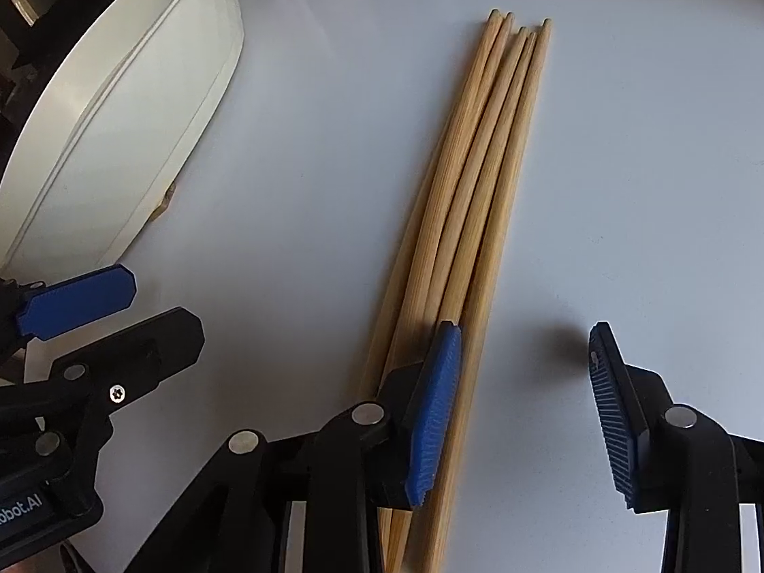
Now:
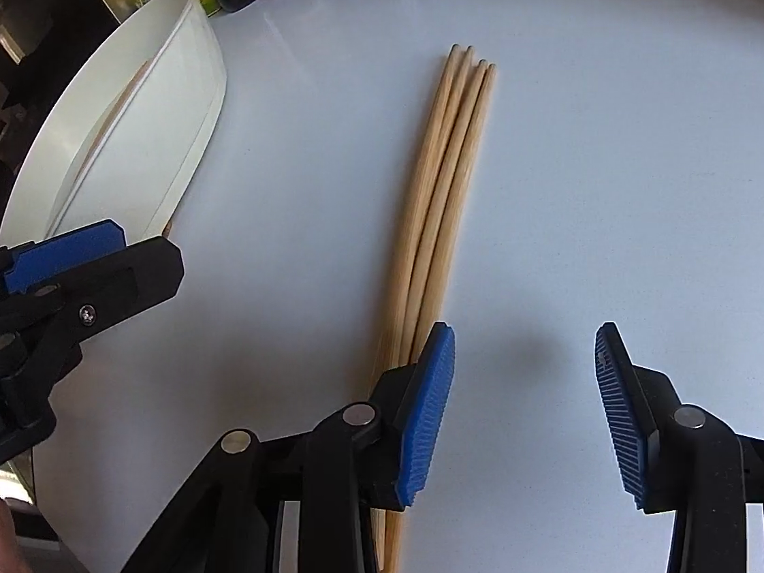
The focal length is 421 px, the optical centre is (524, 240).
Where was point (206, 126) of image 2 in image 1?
[219, 85]
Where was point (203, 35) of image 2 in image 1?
out of view
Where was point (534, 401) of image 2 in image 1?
[562, 402]
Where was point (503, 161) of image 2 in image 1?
[540, 139]
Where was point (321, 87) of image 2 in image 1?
[344, 49]
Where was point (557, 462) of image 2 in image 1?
[582, 469]
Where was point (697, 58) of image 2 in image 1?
[745, 49]
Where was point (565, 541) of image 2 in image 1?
[583, 551]
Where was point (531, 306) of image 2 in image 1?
[565, 298]
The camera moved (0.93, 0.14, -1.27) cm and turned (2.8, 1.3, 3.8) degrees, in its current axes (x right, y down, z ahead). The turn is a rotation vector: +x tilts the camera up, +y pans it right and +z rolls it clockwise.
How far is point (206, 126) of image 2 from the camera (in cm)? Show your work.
Same point in image 1: (219, 85)
Lens distortion: too large to triangulate
Depth ≈ 19.6 cm
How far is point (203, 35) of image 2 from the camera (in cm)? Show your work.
Same point in image 1: out of view, so can't triangulate
Depth ≈ 18.3 cm
